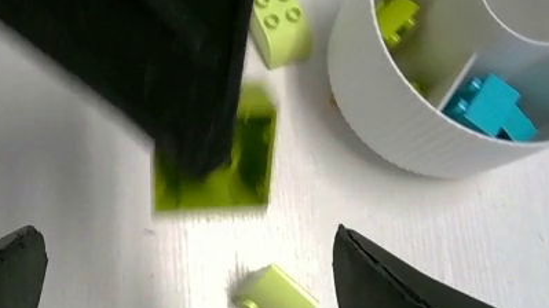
Query: If image x increased to the left instead, would the x of the cyan brick seen at <489, 105> minus the x of the green brick seen at <399, 19> be negative or positive?
Result: negative
Query: Seen from the camera, does reaching the green brick seen at <399, 19> from its left put the hand between the cyan brick seen at <489, 105> and the green brick seen at <399, 19>?
Result: no
Query: If your eyes travel down the frame, which of the cyan brick seen at <489, 105> or the green brick seen at <399, 19> is the final one they meet?
Result: the cyan brick
Query: Suppose the picture is drawn on a screen starting at its bottom row. Which shows up first, the cyan brick seen at <489, 105> or the green brick seen at <399, 19>?
Result: the cyan brick
Query: Suppose a toy car drives from the round white dish seen at <391, 112> straight to the photo's left side. Does it have to cross the middle of the photo?
Result: yes
